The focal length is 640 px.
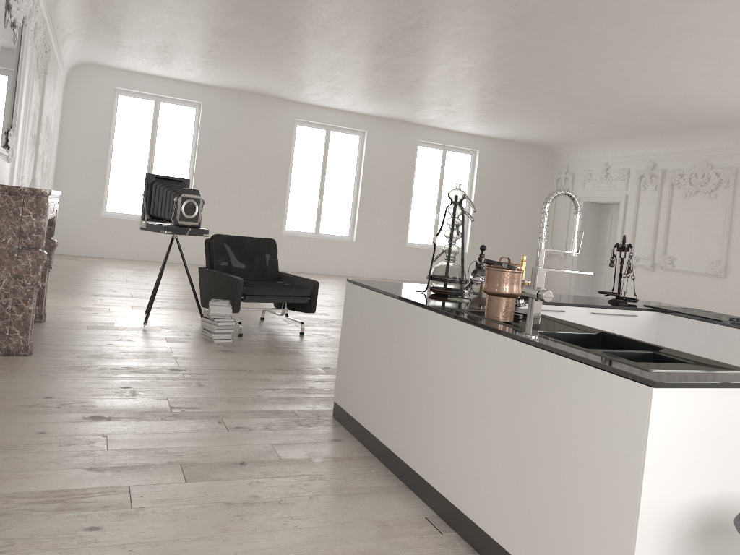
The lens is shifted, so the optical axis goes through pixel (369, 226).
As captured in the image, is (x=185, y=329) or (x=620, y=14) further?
(x=620, y=14)

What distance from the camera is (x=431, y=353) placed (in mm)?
3004

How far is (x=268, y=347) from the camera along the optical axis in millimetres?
5988

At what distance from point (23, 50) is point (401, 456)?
5.24 metres

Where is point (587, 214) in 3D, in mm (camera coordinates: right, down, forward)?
(5405, -284, 15901)

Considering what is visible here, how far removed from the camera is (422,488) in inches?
117

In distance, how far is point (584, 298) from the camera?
4.57 meters

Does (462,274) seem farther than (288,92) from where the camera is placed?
No

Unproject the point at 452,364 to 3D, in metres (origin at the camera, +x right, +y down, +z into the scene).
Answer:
(0.36, 0.61, 2.83)

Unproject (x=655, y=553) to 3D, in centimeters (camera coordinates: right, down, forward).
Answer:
(83, 96, 187)

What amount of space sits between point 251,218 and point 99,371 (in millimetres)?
9671

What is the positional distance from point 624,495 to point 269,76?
1105cm

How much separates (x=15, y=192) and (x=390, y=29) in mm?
5244

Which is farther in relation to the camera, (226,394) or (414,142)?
(414,142)

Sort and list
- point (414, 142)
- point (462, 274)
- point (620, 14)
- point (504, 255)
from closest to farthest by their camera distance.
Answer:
point (462, 274) < point (620, 14) < point (414, 142) < point (504, 255)

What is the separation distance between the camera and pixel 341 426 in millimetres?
3895

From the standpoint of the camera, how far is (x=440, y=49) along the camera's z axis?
901cm

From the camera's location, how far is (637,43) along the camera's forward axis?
25.7 feet

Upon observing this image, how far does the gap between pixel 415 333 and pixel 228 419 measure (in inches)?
54.6

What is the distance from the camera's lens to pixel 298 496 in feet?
9.37

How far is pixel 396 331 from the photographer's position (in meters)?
3.36

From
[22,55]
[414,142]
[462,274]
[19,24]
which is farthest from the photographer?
[414,142]

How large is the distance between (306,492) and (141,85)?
1183 cm
